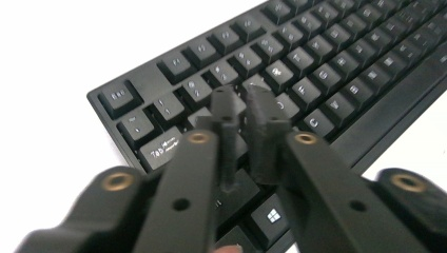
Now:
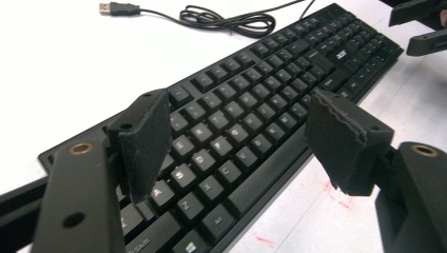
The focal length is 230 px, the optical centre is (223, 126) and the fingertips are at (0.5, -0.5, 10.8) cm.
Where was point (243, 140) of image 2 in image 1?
[333, 86]
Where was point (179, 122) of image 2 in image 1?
[251, 59]
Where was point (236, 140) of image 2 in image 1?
[325, 85]
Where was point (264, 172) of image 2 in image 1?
[360, 129]
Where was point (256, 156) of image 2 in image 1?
[353, 106]
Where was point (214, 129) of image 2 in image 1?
[295, 69]
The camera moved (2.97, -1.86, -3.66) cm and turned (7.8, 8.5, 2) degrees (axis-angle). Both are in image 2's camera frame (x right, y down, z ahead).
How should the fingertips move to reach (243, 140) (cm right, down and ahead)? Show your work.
Match in image 1: (333, 86)
Lens distortion: small
Without the rotation = (333, 86) rotated by (-7.8, -8.5, -2) degrees = (291, 116)
Shift in x = 291 - 243 = 48 px
Pixels from centre = 291 - 223 = 68 px
Depth = (focal length · move right - pixels from centre · move ahead) / shift = (230 · 2.97 - 68 · (-3.66)) / 48 = (683.1 - (-248.88)) / 48 = 931.98 / 48 = 19.4 cm
Right of the camera = (x - centre x) · depth / focal length = (243 - 223) · 19.4 / 230 = 1.7 cm
Down from the camera = (y - centre y) · depth / focal length = (140 - 126) · 19.4 / 230 = 1.2 cm
Offset = (right, down, depth) - fingertips = (1.7, 1.2, 19.4) - (0.5, -0.5, 10.8) = (1.2, 1.7, 8.6) cm
Between the fingers? no
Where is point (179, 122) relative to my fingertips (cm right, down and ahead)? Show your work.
Match in image 1: (251, 59)
Lens distortion: small
Without the rotation = (251, 59) rotated by (-7.8, -8.5, -2) degrees = (215, 92)
Shift in x = 215 - 179 = 36 px
Pixels from centre = 215 - 223 = -8 px
Depth = (focal length · move right - pixels from centre · move ahead) / shift = (230 · 2.97 - (-8) · (-3.66)) / 36 = (683.1 - 29.28) / 36 = 653.82 / 36 = 18.2 cm
Right of the camera = (x - centre x) · depth / focal length = (179 - 223) · 18.2 / 230 = -3.5 cm
Down from the camera = (y - centre y) · depth / focal length = (122 - 126) · 18.2 / 230 = -0.3 cm
Offset = (right, down, depth) - fingertips = (-3.5, -0.3, 18.2) - (0.5, -0.5, 10.8) = (-4.0, 0.2, 7.4) cm
Between the fingers? no
